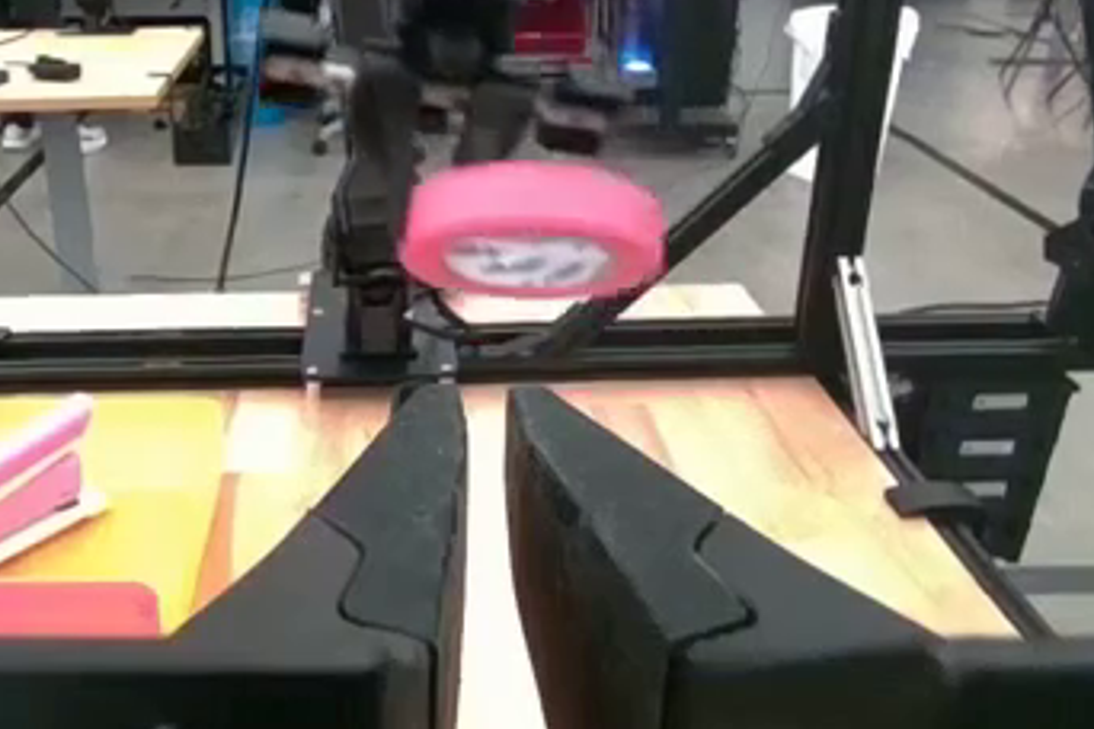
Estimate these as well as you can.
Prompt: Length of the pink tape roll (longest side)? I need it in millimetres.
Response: 110 mm

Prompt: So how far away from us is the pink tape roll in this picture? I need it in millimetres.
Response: 429 mm

